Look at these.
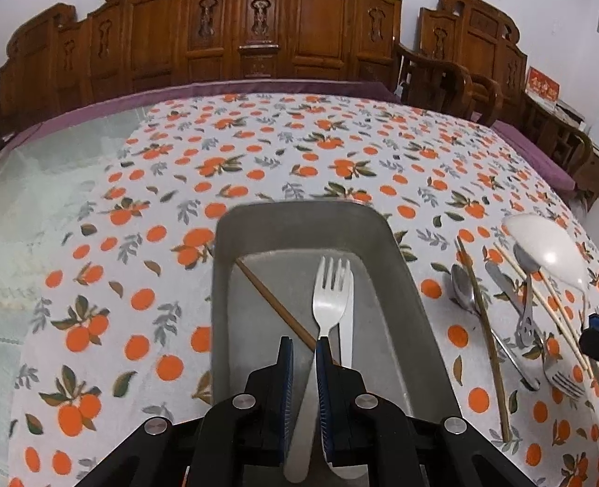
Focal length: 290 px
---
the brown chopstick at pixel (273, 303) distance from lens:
20.8 centimetres
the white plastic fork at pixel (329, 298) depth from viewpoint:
20.4 centimetres
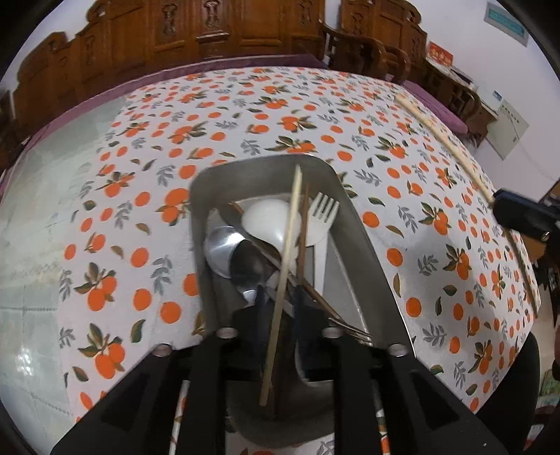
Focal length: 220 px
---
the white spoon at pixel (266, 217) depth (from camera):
18.1 centimetres
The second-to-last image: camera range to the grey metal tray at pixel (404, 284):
18.0 centimetres
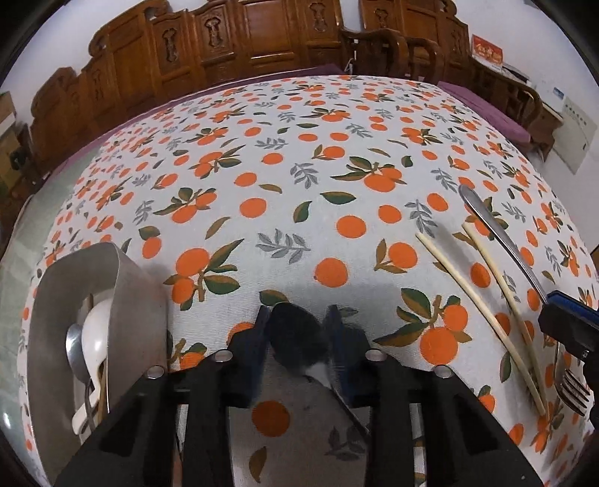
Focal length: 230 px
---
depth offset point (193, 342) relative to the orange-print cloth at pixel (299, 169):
-7.8 centimetres
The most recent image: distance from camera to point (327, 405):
10.3 centimetres
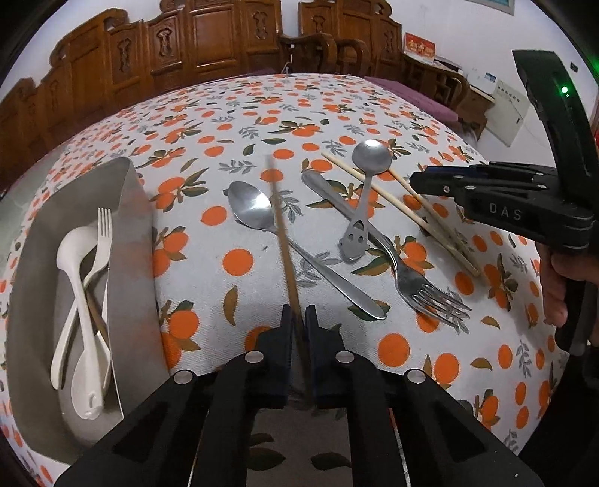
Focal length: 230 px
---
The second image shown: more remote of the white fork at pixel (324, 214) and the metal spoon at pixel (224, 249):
the white fork
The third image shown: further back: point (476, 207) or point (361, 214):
point (361, 214)
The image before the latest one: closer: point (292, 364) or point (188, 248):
point (292, 364)
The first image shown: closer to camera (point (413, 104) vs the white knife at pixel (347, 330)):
the white knife at pixel (347, 330)
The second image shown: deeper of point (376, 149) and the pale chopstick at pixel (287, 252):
point (376, 149)
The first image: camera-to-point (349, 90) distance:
97.6 centimetres
